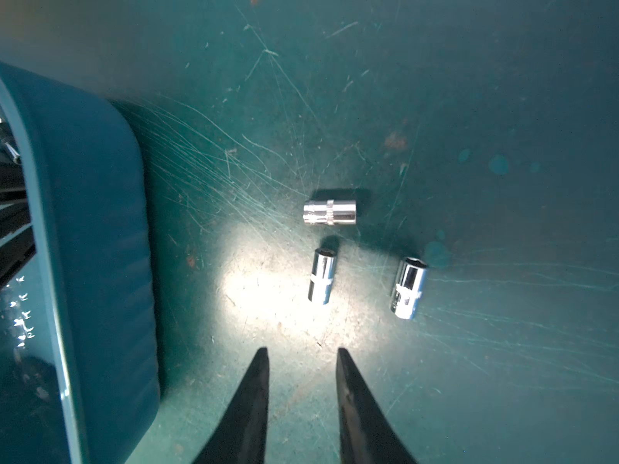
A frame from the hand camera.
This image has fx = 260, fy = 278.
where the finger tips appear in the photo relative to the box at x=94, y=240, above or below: below
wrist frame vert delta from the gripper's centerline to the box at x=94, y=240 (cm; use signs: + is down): -2.8
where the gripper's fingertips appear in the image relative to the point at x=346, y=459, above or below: above
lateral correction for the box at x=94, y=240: left
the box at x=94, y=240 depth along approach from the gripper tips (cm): 4.1
